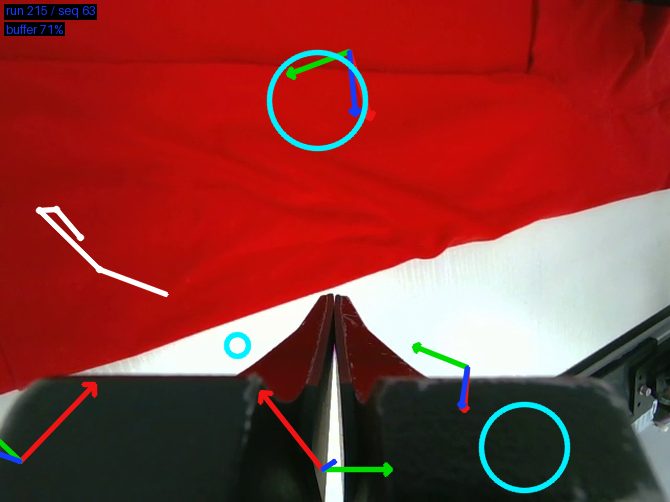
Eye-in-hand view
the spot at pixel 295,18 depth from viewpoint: 22.6 cm
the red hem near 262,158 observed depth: 23.2 cm
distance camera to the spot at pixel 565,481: 2.8 cm
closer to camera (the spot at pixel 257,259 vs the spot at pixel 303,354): the spot at pixel 303,354
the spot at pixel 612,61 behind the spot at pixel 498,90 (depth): 4.5 cm
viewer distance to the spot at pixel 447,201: 29.7 cm
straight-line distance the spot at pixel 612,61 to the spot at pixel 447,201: 20.6 cm
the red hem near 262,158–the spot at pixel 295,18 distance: 7.9 cm
